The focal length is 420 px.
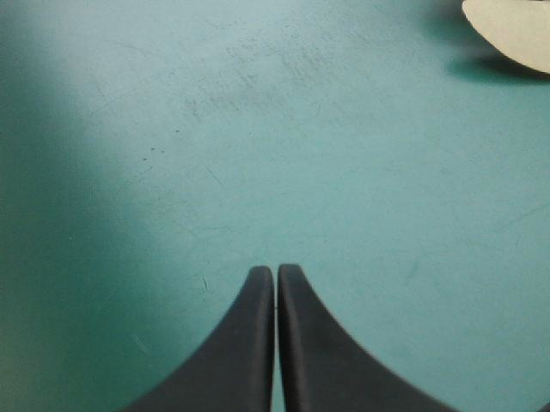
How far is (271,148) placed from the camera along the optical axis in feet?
1.252

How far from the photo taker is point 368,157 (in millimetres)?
366

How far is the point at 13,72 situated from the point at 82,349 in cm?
35.6

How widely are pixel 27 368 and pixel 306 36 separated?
0.408 m

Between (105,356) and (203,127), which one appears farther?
(203,127)

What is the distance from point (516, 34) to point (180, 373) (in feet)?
1.486

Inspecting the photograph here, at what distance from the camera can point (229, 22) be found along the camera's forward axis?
20.44 inches

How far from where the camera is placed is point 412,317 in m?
0.277

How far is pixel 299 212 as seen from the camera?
335 mm

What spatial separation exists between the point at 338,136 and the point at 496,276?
169mm

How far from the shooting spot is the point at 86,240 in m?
0.333

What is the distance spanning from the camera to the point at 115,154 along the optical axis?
1.285ft

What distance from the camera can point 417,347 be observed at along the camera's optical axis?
0.265 metres

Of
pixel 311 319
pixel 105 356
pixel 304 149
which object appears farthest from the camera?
pixel 304 149

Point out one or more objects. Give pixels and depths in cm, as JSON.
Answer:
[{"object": "teal-green cover", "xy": [130, 129], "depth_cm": 41.1}]

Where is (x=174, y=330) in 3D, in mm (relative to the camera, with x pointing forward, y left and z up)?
(283, 65, -97)

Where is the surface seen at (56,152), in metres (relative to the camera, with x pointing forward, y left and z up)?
(0.398, 0.200, 0.030)

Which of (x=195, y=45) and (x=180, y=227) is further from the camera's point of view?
(x=195, y=45)
